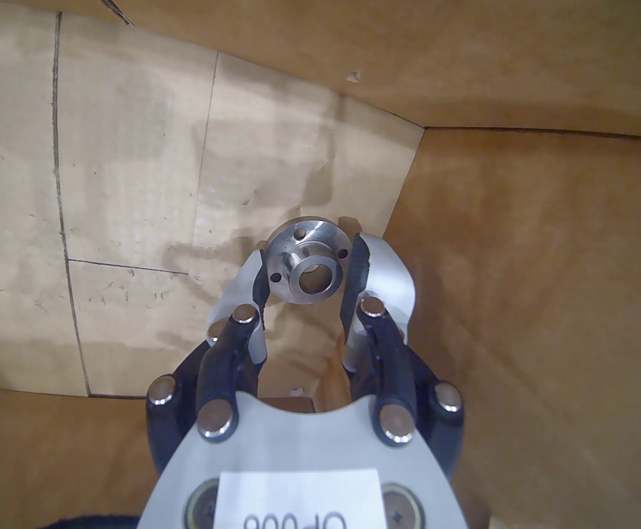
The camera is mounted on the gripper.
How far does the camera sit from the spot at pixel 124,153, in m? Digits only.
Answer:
0.104
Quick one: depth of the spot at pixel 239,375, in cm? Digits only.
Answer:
7.0
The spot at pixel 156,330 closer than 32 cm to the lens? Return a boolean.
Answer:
True
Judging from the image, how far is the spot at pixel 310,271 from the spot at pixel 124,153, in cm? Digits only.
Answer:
10.4
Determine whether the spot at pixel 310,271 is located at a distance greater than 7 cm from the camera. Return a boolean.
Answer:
True
